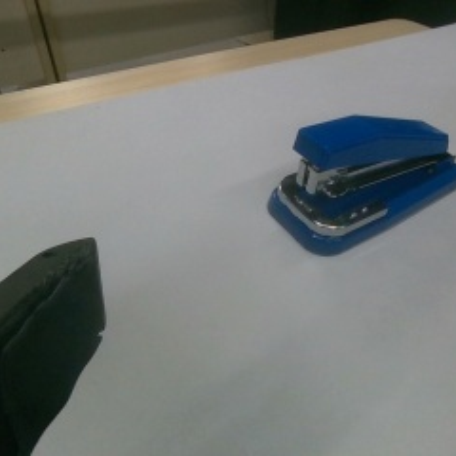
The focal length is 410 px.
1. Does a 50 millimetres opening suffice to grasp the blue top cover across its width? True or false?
true
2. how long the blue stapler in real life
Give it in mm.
around 111 millimetres
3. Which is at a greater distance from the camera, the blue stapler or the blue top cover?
the blue stapler
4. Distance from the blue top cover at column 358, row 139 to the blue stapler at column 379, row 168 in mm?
around 41 millimetres
